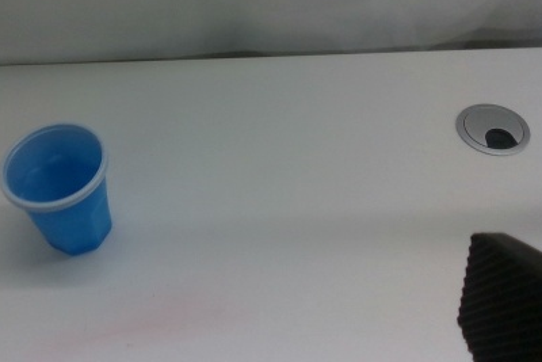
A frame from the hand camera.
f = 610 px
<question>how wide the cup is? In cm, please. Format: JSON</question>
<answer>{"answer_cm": 6.5}</answer>
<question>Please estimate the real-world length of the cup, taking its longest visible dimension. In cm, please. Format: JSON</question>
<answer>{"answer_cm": 9.3}</answer>
